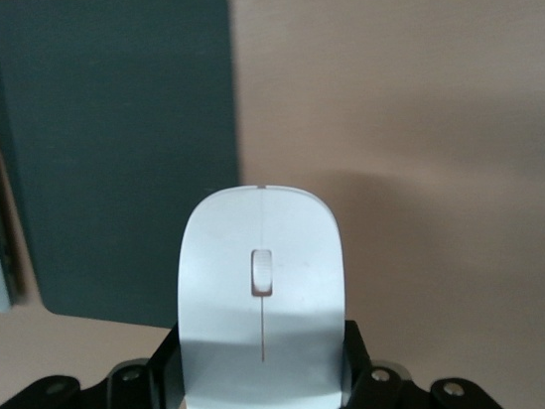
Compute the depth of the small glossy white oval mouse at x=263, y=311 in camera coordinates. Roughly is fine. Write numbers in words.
Five inches.
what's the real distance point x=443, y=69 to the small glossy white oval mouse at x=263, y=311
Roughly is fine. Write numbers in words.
Five inches.
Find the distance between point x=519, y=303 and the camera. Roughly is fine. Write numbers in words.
Eight inches.
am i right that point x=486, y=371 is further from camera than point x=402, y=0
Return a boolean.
True
